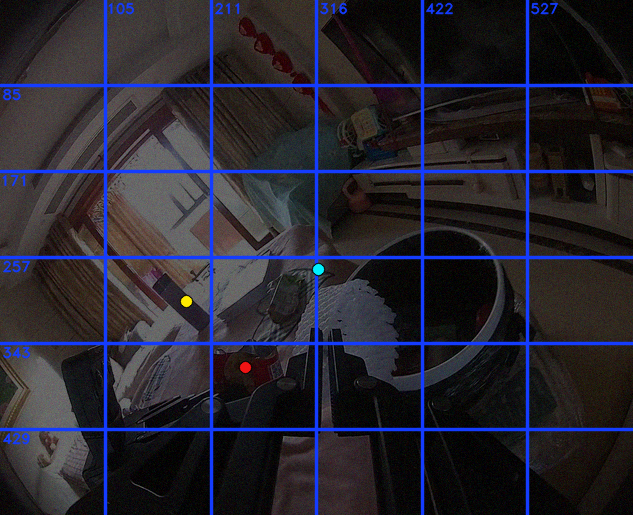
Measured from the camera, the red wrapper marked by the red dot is 0.6 ft away.
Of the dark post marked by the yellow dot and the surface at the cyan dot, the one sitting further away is the dark post marked by the yellow dot.
